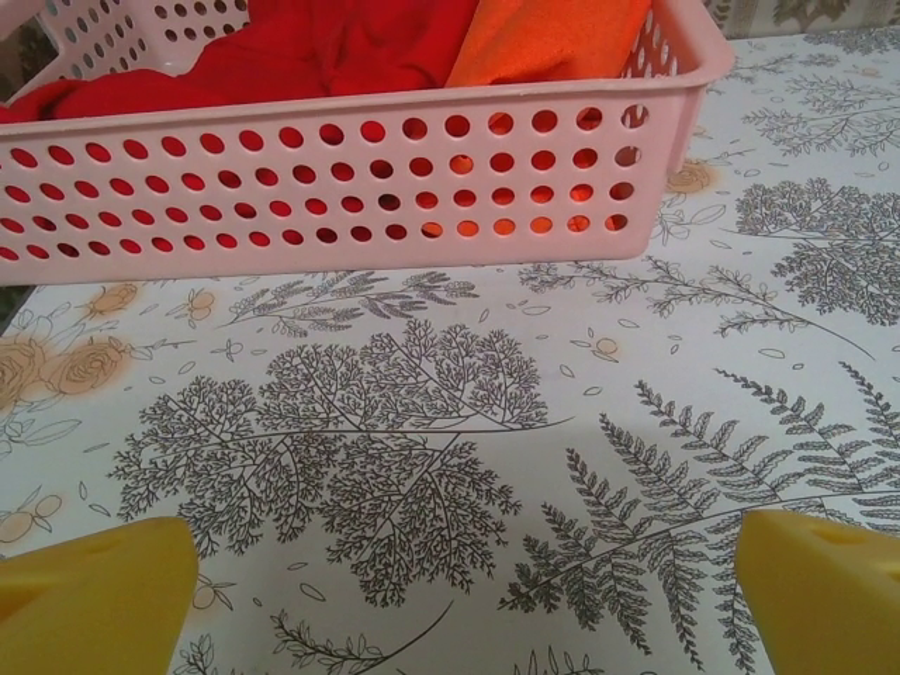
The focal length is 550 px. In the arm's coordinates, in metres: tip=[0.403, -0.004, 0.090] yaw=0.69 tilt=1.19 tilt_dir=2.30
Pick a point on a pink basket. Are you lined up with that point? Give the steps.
Pink basket: at (357, 182)
Where the gripper would land if it went straight down: (488, 644)
Gap right in the image ≈ -0.040 m
Gap up in the image ≈ 0.143 m
Image right, in the arm's axes = (cos(yaw), sin(yaw)) = (cos(0.69), sin(0.69)) = (0.771, 0.637)
Image up, in the arm's axes = (-sin(yaw), cos(yaw)) = (-0.637, 0.771)
Move = gap right · image right + gap up · image up = -0.040 · (0.771, 0.637) + 0.143 · (-0.637, 0.771) = (-0.122, 0.085) m
Goal = tip + move = (0.403, -0.004) + (-0.122, 0.085) = (0.281, 0.081) m
Length of the move = √((-0.122)² + 0.085²) = 0.149 m
Lined up (within 0.02 m)? 0.149 ≥ 0.02, so no
